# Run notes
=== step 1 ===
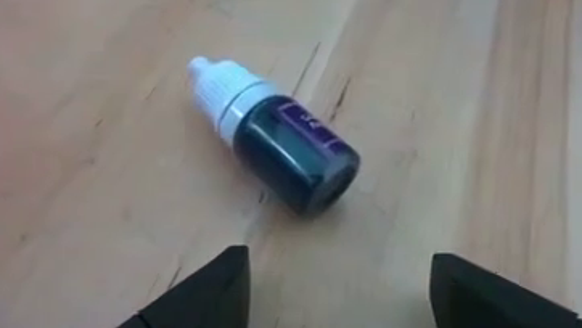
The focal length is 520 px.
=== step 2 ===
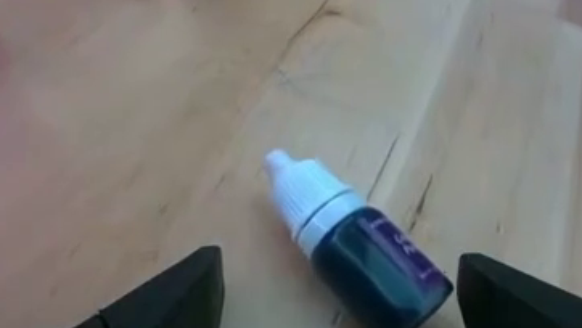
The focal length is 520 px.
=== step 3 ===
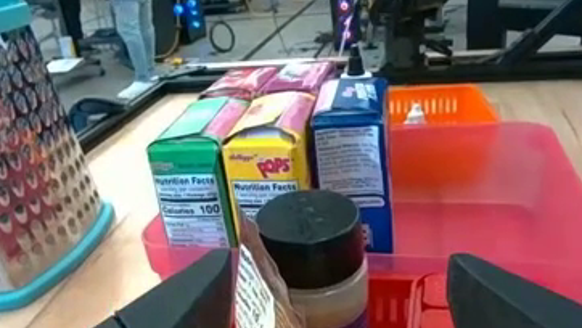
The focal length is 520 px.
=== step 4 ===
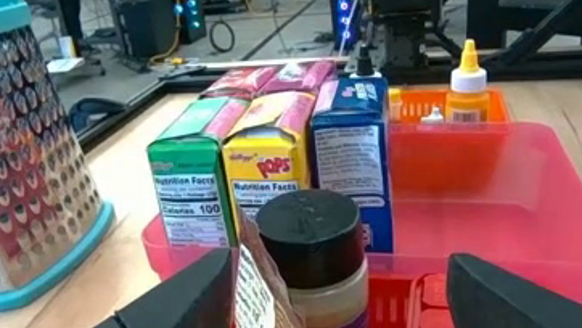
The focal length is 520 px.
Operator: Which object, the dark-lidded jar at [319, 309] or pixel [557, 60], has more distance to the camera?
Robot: pixel [557, 60]
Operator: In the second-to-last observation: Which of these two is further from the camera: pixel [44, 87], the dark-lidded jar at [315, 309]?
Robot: pixel [44, 87]
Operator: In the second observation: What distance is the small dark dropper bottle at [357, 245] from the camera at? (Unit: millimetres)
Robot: 103 mm
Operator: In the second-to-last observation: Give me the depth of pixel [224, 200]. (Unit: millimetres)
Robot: 258 mm
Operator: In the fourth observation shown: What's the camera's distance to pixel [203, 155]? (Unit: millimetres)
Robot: 251 mm
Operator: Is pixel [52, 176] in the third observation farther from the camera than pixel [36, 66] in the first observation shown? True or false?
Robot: true
